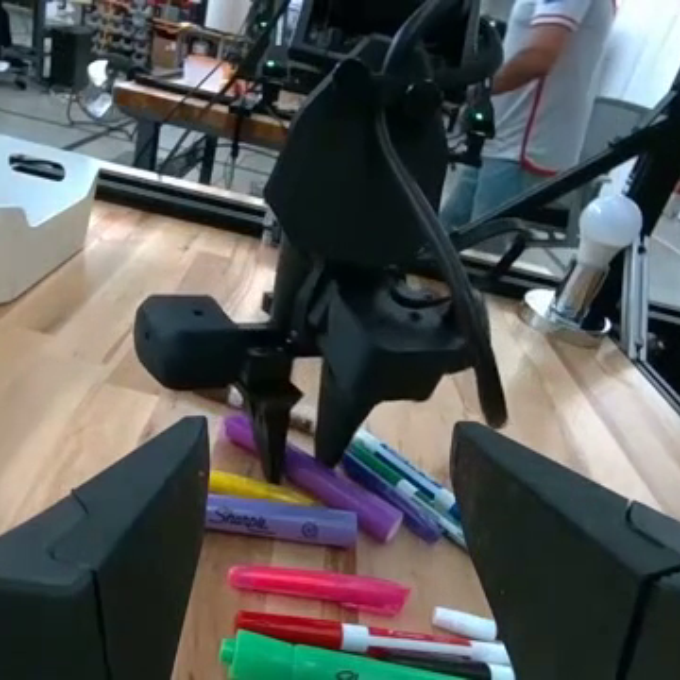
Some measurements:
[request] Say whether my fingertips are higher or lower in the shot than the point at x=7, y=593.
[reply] higher
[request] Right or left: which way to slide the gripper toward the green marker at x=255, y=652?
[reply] left
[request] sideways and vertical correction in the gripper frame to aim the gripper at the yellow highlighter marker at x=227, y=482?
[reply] left 0.043 m; down 0.129 m
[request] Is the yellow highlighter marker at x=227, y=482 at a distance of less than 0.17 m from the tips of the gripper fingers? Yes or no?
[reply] no
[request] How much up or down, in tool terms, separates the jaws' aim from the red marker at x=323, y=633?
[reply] down 0.152 m
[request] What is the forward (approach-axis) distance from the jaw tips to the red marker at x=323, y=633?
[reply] 0.109 m
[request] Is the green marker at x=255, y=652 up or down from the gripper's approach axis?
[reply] down
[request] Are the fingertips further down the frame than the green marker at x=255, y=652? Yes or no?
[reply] no
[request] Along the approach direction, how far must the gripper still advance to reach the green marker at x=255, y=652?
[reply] 0.089 m
